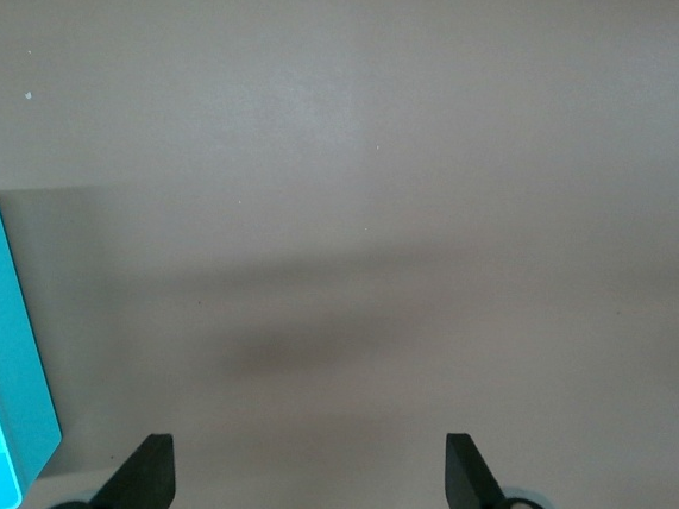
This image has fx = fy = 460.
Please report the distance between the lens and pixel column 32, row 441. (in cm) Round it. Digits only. 48
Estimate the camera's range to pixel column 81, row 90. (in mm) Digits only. 467
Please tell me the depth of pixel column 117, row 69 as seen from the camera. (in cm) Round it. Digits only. 47
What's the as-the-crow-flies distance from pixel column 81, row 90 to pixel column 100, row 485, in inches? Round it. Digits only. 18
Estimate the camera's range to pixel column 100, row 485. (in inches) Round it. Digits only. 22
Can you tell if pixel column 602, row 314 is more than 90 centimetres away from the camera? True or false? False.
